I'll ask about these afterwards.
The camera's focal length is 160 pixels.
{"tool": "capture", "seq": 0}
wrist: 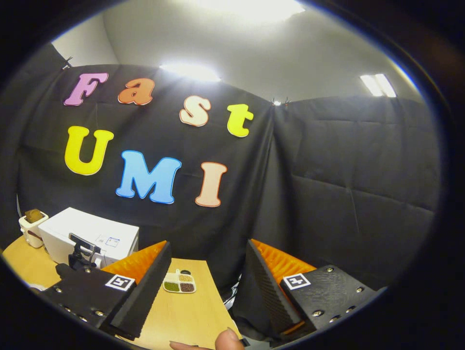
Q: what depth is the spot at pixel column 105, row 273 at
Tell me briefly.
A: Estimated at 5 cm.
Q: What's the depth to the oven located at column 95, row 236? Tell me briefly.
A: Close to 38 cm.
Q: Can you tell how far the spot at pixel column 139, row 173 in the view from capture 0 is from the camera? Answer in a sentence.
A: It's 72 cm away.
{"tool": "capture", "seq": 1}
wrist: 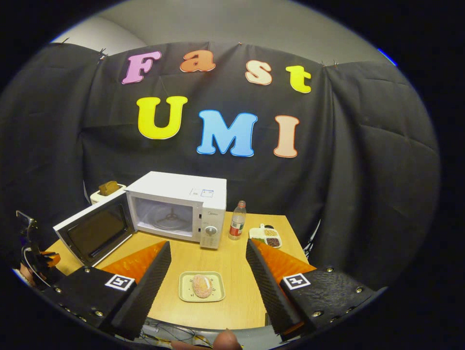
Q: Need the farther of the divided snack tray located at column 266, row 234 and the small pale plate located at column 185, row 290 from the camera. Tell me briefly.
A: Farther: the divided snack tray
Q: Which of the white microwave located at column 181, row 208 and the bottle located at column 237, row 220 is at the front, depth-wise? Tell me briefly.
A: The bottle, it seems.
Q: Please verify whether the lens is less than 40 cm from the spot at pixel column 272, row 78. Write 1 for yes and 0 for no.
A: 0
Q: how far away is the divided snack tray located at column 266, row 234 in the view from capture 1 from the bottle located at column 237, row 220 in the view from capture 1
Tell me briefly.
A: Estimated: 19 cm.
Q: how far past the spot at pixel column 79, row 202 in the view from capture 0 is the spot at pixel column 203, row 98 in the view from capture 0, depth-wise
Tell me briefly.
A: 38 cm farther.
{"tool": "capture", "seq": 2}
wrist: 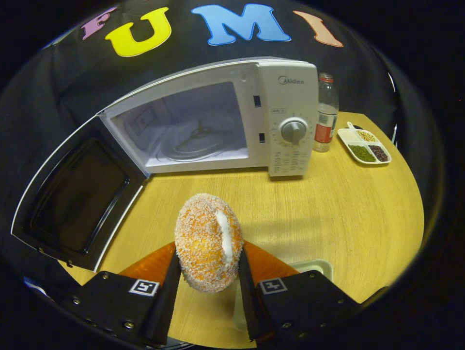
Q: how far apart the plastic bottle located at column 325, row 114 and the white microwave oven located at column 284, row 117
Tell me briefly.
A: Roughly 16 cm.
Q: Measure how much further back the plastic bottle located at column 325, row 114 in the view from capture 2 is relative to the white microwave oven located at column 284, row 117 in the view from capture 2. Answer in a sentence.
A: I'd say 7 cm.
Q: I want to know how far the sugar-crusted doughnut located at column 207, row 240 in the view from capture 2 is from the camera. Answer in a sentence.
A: That's 11 cm.
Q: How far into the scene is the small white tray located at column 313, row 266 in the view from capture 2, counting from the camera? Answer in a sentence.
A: That's 18 cm.
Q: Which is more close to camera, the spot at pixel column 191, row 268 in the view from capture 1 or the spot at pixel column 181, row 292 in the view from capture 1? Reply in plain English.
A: Should be the spot at pixel column 181, row 292 in the view from capture 1.
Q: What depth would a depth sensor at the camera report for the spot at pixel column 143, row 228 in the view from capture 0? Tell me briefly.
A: Looks like 72 cm.
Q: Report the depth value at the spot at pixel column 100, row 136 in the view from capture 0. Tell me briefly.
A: Close to 60 cm.
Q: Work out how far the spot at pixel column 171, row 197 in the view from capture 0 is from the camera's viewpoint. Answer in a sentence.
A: I'd estimate 80 cm.
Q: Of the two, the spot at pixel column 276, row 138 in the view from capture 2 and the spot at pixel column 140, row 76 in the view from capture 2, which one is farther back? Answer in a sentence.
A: The spot at pixel column 140, row 76 in the view from capture 2 is the more distant one.
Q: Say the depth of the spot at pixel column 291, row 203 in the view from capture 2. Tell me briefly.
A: Roughly 28 cm from the viewpoint.
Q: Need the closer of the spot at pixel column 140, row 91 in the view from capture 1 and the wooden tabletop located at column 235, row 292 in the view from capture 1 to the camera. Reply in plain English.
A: The wooden tabletop located at column 235, row 292 in the view from capture 1, it seems.
